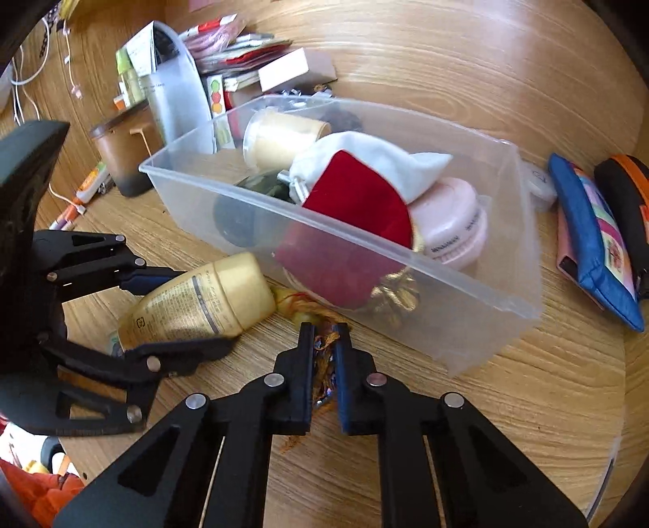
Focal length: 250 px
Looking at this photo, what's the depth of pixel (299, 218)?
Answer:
9.3 centimetres
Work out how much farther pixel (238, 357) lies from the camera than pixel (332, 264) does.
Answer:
2.9 centimetres
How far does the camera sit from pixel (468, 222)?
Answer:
10.9 centimetres
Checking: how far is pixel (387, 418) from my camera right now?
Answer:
6.1 centimetres
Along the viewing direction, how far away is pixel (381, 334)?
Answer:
14.0 centimetres
